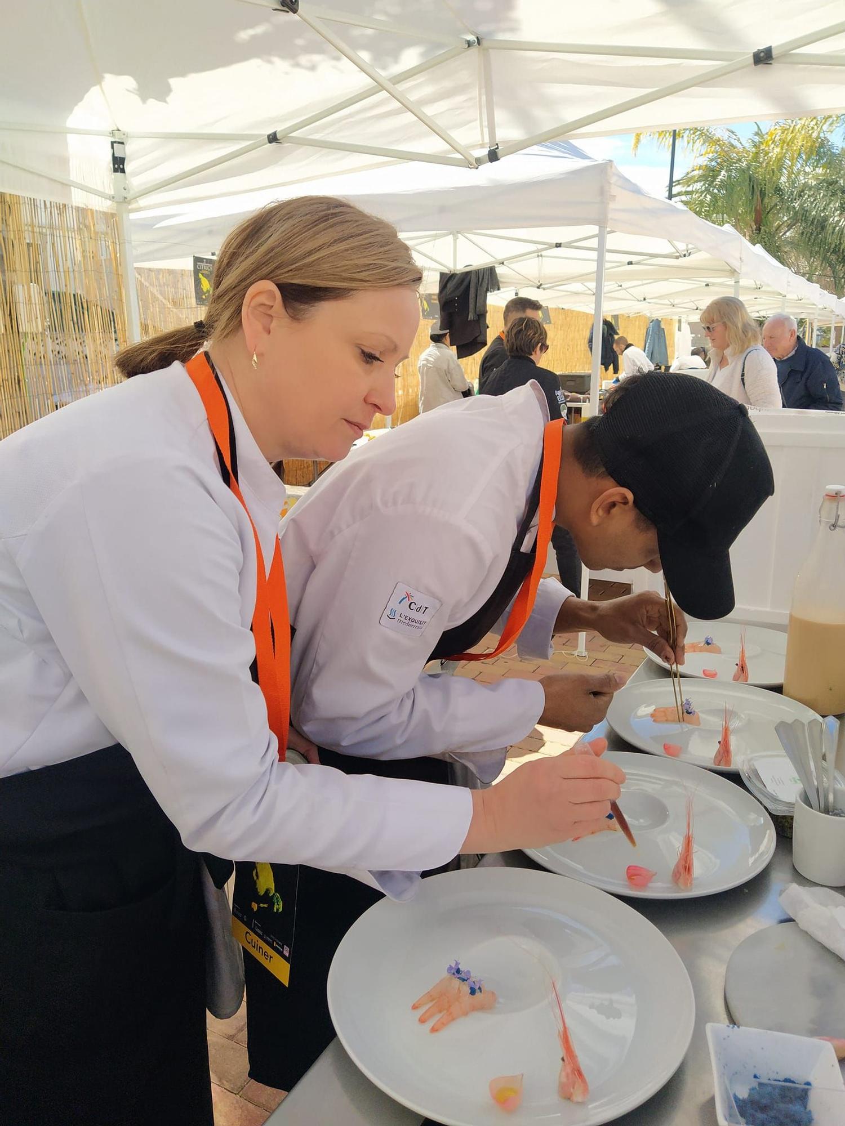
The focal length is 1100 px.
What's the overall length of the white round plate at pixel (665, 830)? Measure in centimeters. 28.0 centimeters
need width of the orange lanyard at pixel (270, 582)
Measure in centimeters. 2.5 centimeters
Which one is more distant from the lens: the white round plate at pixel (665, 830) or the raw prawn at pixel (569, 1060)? The white round plate
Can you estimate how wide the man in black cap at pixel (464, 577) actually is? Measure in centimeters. 42.2 centimeters
